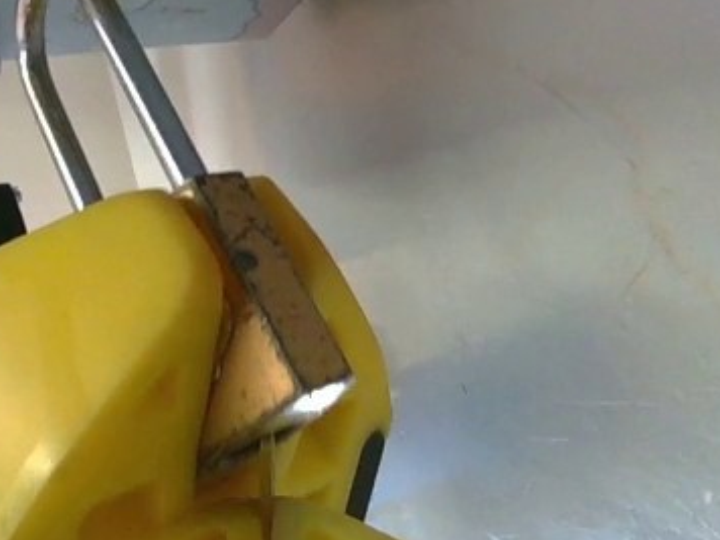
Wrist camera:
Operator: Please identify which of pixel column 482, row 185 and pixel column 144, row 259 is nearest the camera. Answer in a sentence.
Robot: From the camera's viewpoint, the closer of pixel column 482, row 185 and pixel column 144, row 259 is pixel column 144, row 259.
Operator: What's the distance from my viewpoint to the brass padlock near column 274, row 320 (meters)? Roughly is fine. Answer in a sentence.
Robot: The brass padlock near column 274, row 320 has a depth from the camera of 0.08 m.
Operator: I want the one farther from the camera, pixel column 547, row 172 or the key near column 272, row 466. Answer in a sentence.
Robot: Depth comparison of pixel column 547, row 172 and the key near column 272, row 466: the farther is pixel column 547, row 172.
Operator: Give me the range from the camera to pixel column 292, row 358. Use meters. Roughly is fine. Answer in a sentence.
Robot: The estimated depth of pixel column 292, row 358 from the camera is 0.07 m.
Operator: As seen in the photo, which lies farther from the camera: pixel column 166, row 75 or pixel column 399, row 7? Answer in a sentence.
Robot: Between pixel column 166, row 75 and pixel column 399, row 7, the one lying at greater depth is pixel column 166, row 75.
